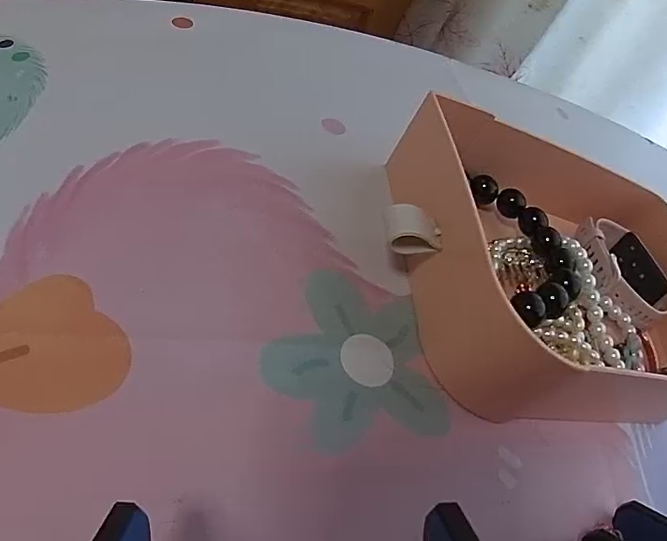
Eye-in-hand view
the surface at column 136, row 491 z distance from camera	13.7 centimeters
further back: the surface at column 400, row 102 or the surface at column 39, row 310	The surface at column 400, row 102
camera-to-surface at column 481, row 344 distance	17.6 centimeters
